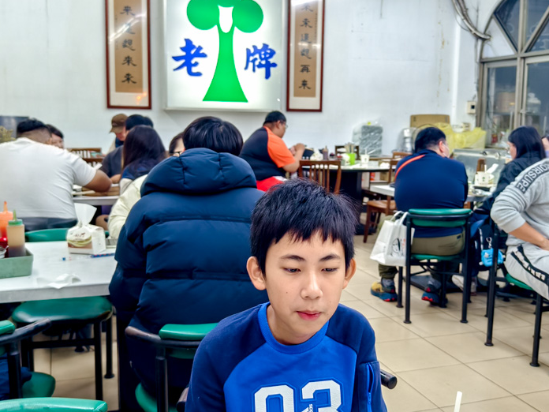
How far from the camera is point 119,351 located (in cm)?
236

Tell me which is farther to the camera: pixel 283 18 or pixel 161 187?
pixel 283 18

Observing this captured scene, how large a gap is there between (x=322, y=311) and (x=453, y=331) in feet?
9.93

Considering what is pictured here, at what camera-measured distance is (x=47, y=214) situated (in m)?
3.63

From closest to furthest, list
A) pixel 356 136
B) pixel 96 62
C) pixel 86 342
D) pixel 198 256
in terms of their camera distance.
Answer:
pixel 198 256, pixel 86 342, pixel 96 62, pixel 356 136

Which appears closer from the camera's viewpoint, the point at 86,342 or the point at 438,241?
the point at 86,342

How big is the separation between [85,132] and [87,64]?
854 mm

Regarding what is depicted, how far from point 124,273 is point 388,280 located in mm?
3037

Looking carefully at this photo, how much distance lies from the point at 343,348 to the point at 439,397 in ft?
6.38

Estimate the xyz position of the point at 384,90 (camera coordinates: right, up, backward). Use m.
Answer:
(1.67, 1.76, -8.94)

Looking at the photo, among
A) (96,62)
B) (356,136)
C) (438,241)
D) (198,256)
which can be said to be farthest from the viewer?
(356,136)

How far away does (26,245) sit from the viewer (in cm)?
278

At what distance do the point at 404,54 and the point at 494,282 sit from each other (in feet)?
20.1

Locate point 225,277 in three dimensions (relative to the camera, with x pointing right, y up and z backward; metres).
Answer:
(-0.16, -0.23, -1.92)

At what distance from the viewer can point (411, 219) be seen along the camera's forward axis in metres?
3.88

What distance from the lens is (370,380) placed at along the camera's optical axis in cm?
119

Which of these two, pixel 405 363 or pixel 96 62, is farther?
pixel 96 62

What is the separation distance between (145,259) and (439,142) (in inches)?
110

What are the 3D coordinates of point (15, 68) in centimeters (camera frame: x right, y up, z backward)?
(-318, 169, -721)

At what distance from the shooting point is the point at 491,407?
9.14 feet

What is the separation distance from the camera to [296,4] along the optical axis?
8.16 meters

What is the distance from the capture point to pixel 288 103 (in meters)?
8.34

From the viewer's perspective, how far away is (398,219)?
4.08m
